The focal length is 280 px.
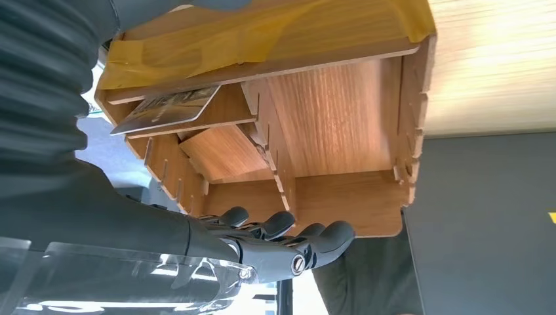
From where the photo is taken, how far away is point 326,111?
21.4 cm

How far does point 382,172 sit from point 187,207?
176 millimetres

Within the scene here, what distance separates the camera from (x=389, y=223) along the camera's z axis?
8.94 inches

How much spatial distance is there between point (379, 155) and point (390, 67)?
0.08m

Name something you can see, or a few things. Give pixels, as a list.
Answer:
- printed card [172, 108]

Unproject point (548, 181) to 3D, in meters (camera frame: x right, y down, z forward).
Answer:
(0.268, 0.020, 0.276)

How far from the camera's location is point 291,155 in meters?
0.25

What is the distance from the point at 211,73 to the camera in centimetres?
15.7

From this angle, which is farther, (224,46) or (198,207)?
(198,207)

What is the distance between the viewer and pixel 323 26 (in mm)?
149

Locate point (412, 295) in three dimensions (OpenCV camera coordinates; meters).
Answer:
(0.338, 0.336, 0.701)

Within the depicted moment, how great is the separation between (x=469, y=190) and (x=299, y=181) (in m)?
0.18

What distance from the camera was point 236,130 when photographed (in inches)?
7.69

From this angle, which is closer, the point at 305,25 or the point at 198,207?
the point at 305,25

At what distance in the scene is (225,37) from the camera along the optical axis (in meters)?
0.16

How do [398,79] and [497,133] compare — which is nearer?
[398,79]

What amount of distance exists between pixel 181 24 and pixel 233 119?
72 mm

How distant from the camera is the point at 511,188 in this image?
0.919 feet
